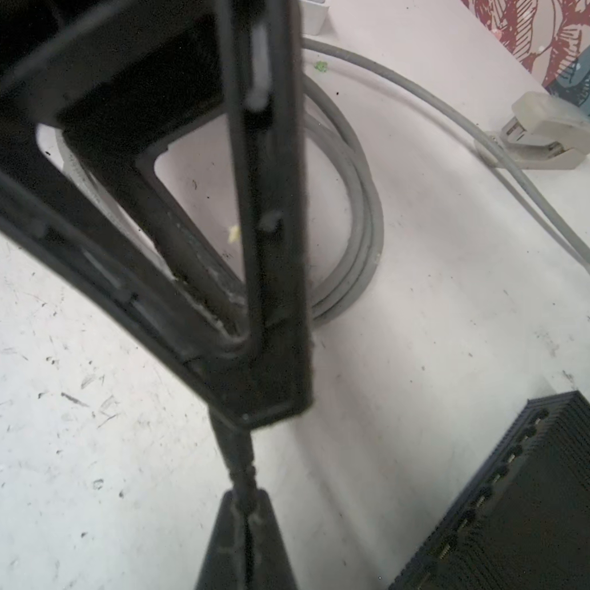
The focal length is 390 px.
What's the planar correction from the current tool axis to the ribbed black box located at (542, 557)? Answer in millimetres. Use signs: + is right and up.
(119, -70)

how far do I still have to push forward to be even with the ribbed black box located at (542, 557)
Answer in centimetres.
2.8

